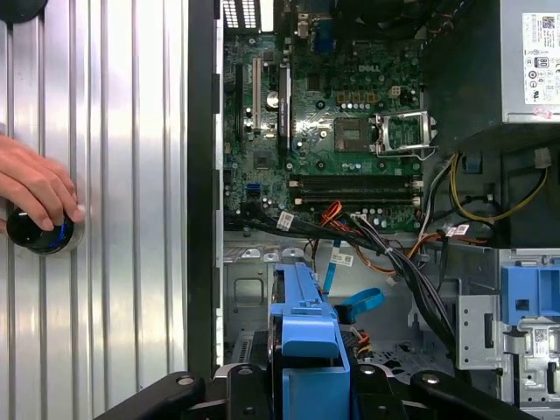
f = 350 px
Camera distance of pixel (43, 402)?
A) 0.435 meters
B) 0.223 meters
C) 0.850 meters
A

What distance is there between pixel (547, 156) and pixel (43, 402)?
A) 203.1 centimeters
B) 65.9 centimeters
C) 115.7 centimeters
B

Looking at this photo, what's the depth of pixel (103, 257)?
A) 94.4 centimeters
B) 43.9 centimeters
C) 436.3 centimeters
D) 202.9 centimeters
B

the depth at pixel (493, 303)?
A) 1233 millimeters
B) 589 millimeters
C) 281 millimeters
C

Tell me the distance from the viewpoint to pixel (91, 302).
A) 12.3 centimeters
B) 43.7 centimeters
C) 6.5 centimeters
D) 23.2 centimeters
B

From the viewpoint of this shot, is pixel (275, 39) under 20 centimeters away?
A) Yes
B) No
B

